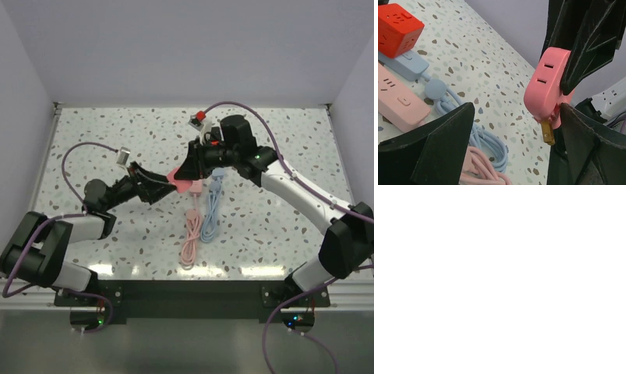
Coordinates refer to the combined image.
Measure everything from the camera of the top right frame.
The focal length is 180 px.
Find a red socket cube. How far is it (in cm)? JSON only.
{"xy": [397, 27], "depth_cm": 27.4}
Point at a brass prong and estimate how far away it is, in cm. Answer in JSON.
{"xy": [548, 132], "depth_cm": 13.9}
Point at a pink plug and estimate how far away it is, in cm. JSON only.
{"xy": [548, 89], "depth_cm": 12.2}
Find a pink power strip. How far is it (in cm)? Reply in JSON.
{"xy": [394, 98], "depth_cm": 26.0}
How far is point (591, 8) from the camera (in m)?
0.139
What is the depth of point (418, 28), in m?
0.305
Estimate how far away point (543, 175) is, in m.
0.414
